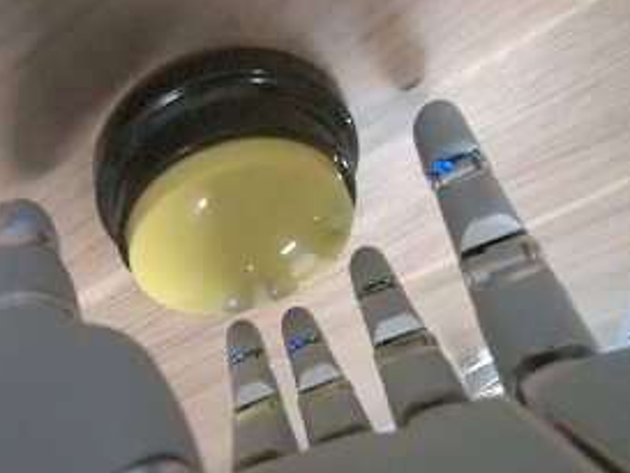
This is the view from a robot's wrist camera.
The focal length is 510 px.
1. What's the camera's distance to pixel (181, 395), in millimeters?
The depth is 309 millimeters.
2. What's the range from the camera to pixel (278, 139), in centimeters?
13.5 centimeters.
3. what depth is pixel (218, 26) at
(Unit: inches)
5.5 inches.
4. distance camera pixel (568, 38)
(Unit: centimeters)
Pixel (568, 38) sits about 18.6 centimeters away.
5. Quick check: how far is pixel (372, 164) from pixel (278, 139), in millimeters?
Around 71 millimeters.
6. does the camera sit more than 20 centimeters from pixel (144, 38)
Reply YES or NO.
NO
